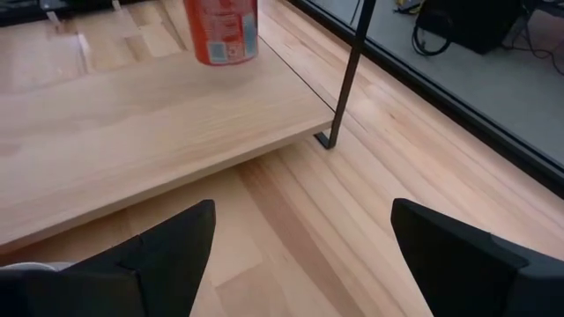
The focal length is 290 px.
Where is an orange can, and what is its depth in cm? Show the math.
Pixel: (222, 18)
Edge pixels: (191, 32), (256, 32)
Size in the image = 256 - 191 = 65 px
Physical size ≈ 6.7 cm
Distance = focal length · physical size / size in the image = 290 · 6.7 / 65 = 29.9 cm
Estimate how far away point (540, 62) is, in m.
1.961
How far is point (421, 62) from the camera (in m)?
1.923
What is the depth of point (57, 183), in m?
0.242
